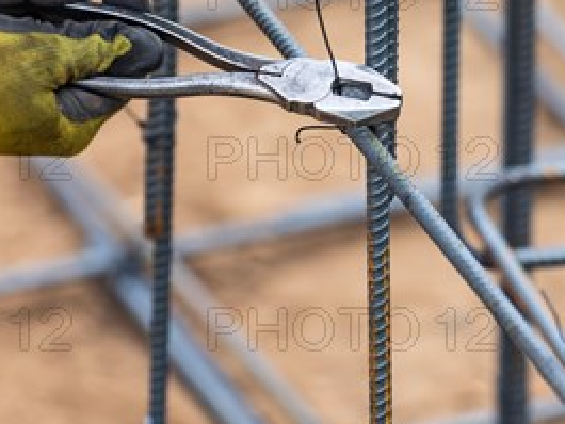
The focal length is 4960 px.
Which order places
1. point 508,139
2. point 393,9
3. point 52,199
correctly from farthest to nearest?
1. point 52,199
2. point 508,139
3. point 393,9

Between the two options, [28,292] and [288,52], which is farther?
[28,292]

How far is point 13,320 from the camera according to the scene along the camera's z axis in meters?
10.2

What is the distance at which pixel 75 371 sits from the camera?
32.8 feet

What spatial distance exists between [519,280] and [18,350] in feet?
8.68

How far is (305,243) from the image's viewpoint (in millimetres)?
10776

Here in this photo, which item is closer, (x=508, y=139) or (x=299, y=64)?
(x=299, y=64)

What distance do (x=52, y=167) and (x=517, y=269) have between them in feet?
11.1

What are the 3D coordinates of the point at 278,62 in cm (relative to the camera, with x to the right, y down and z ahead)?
(-1, -18, 599)

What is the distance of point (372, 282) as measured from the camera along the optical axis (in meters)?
5.88

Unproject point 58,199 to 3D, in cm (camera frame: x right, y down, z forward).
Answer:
(-49, -3, 1092)

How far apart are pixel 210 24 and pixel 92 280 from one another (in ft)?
4.88

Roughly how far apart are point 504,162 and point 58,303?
138 centimetres

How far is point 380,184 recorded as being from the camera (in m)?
5.85

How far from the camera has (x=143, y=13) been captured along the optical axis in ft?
20.4

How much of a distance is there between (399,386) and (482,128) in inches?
55.4

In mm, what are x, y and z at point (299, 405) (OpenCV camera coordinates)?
(34, 383, 9799)

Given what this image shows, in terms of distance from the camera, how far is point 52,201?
11.0 meters

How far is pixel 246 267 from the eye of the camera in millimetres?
10670

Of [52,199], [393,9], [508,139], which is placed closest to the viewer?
[393,9]

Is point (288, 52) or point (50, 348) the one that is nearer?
point (288, 52)

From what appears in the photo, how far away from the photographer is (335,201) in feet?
35.7

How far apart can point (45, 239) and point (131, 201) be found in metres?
0.30
